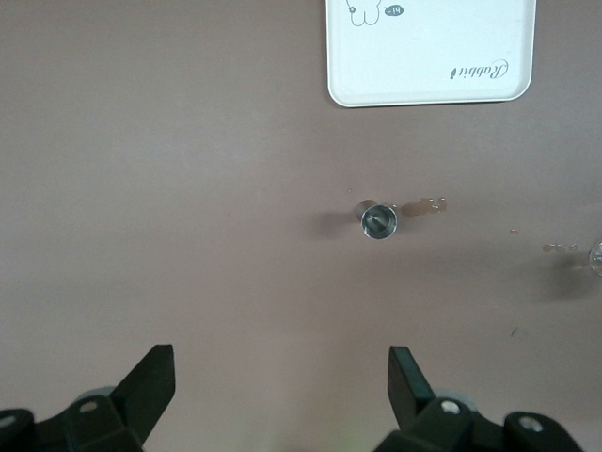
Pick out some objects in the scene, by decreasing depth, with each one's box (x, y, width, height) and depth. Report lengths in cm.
1. white plastic tray: [326, 0, 210, 107], 56.0 cm
2. small metallic cup: [356, 200, 42, 39], 50.1 cm

